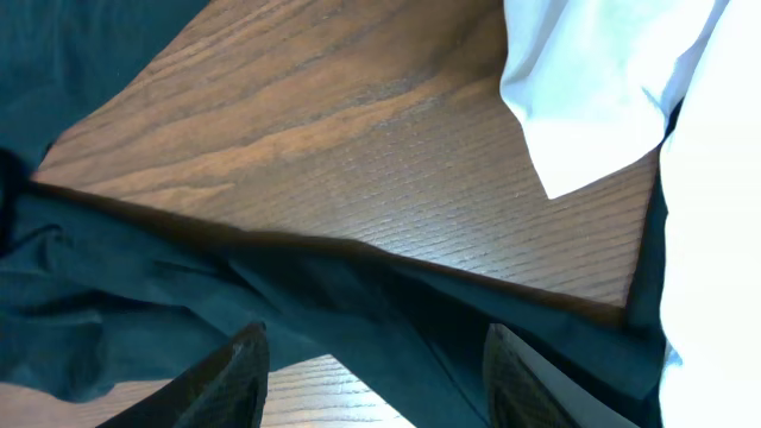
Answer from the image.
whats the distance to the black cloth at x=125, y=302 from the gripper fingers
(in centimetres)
25.1 centimetres

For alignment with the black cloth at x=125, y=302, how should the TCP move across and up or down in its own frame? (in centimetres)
17.8 centimetres left / 9.9 centimetres down

